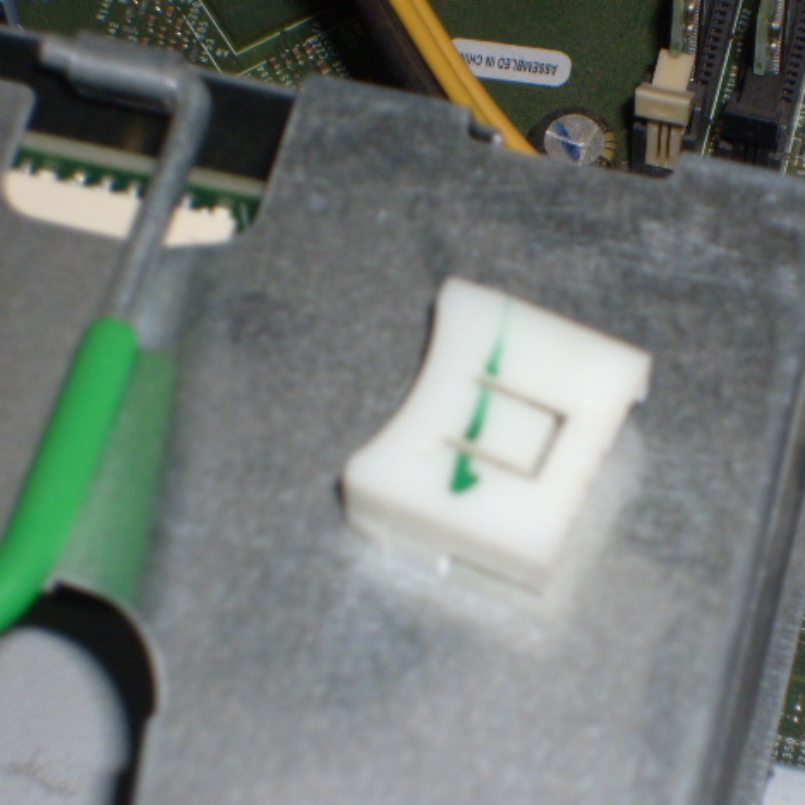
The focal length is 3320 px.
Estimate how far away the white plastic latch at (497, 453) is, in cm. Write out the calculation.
Edges: (557, 314), (432, 551)
True size ≈ 2.3 cm
Size in the image = sqrt((557 - 432)^2 + (551 - 314)^2) = 268 px
Depth = focal length * true size / size in the image = 3320 * 2.3 / 268 = 28.5 cm
